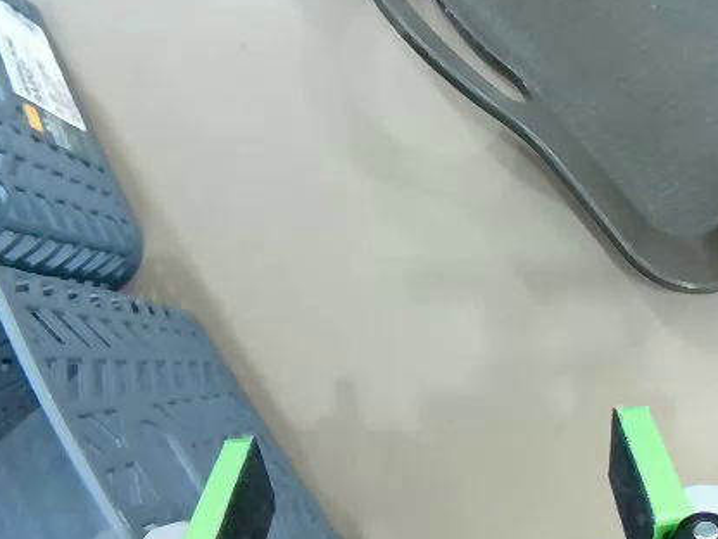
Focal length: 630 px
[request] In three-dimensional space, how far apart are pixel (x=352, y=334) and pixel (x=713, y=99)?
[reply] 178 mm.
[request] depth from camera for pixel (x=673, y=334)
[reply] 221 mm.
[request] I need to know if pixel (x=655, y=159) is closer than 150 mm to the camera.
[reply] No.
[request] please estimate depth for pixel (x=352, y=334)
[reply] 255 mm.
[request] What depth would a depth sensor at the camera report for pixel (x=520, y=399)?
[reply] 235 mm.
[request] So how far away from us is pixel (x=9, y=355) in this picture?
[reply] 227 mm.
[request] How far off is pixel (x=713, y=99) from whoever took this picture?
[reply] 220 mm.
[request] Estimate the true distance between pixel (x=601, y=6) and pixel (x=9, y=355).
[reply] 284 mm.
